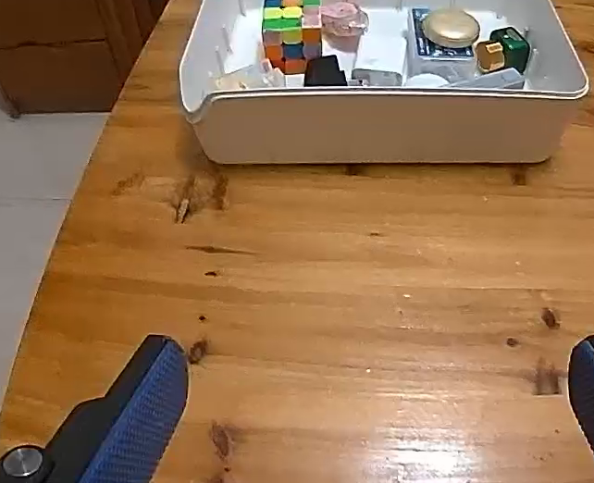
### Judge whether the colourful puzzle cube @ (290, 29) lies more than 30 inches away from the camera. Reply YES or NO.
NO.

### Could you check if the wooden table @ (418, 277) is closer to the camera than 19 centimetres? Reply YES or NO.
NO.

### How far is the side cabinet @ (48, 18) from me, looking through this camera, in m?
~1.183 metres.

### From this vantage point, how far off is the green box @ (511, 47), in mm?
~464 millimetres.

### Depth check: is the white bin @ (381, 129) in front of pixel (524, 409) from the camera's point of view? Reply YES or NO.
NO.

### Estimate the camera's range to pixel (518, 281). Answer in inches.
~14.8 inches.

